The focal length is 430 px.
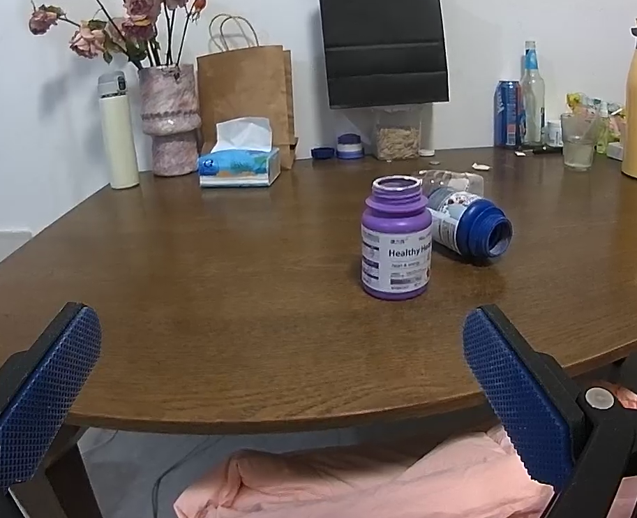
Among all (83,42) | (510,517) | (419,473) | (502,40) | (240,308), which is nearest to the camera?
(510,517)

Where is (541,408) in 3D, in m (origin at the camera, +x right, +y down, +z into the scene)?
(0.045, 0.032, 0.076)

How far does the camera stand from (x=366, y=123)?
38.37 inches

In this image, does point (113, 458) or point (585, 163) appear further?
point (113, 458)

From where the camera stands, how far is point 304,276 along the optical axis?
1.444 ft

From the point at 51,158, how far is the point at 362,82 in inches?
32.01

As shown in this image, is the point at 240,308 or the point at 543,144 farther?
the point at 543,144

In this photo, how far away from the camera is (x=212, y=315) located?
1.225ft

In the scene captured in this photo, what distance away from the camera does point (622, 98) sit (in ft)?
3.220

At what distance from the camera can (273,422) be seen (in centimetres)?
25.8

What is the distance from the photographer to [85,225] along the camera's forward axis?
60.2 cm

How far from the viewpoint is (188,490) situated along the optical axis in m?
0.385

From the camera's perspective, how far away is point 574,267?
0.402m

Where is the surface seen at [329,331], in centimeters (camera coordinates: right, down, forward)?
(0.9, 5.9, 34.6)

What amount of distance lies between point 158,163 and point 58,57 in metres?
0.409

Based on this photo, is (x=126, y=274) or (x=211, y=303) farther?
(x=126, y=274)

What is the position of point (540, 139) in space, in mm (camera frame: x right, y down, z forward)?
(571, -276, 960)

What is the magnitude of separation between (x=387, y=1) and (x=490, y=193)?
44.6cm

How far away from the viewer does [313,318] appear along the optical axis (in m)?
0.364

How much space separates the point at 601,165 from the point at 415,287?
692 millimetres

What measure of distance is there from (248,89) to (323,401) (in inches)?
29.65

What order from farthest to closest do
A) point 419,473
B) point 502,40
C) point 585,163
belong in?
point 502,40 > point 585,163 > point 419,473

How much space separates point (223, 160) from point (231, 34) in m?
0.349
